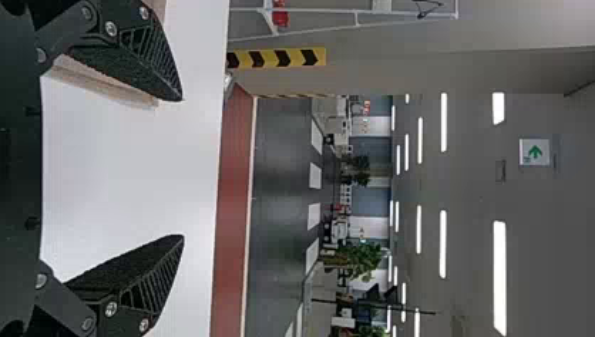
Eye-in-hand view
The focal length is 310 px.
point (316,172) distance from point (362,316) (m) ... 7.99
point (362,316) range from camera (m) ... 12.54
further back: point (372,256) or point (288,88) ... point (372,256)
3D dist point (288,88) to point (315,223) (m) ... 5.42
estimated depth of point (315,223) (m) ... 7.68
sensor-to-point (386,263) distance (m) ... 11.28
sensor-to-point (582,34) distance (m) ... 1.76
